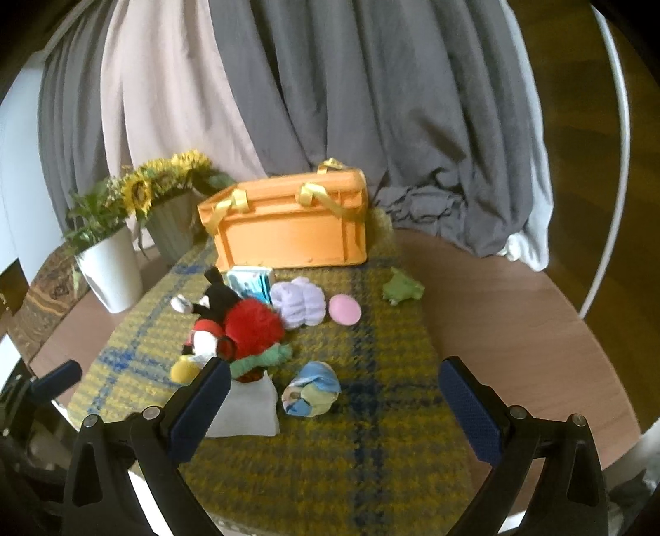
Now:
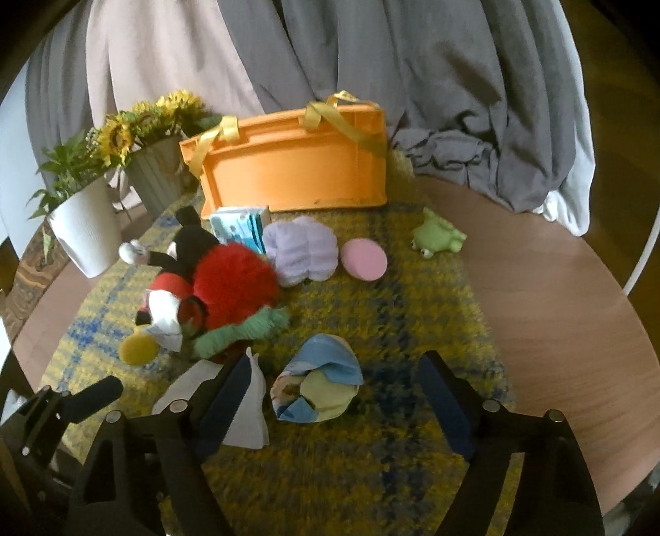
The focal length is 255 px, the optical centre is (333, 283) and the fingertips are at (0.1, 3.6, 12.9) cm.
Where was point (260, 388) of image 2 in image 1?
[274, 395]
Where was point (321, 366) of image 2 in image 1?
[314, 380]
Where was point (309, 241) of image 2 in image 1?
[304, 298]
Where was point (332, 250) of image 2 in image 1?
[321, 304]
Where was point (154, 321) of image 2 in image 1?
[198, 353]
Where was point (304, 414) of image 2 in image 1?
[303, 409]
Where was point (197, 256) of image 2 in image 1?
[226, 308]
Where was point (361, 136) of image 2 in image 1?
[344, 210]
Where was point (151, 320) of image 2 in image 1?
[194, 352]
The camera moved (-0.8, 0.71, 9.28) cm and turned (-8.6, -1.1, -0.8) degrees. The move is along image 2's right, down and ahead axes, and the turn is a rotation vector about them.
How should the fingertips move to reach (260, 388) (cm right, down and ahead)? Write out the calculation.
Match in image 1: (274, 395)
Lens distortion: too large to triangulate
Depth ~ 14.4 cm
Right of the camera ~ -4.5 cm
Down from the camera ~ 6.5 cm
From the fingertips = (right, down, depth) - fingertips = (-4.5, 6.5, 14.4) - (0.1, 3.6, 12.9) = (-4.6, 2.9, 1.5) cm
Is that point where the fingertips would close? no
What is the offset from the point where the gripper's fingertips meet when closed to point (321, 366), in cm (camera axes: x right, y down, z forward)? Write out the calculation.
Match in image 1: (314, 380)
Lens distortion: too large to triangulate
Depth ~ 14.5 cm
Right of the camera ~ -0.7 cm
Down from the camera ~ 4.9 cm
From the fingertips = (right, down, depth) - fingertips = (-0.7, 4.9, 14.5) - (0.1, 3.6, 12.9) = (-0.8, 1.3, 1.6) cm
Is that point where the fingertips would close? maybe
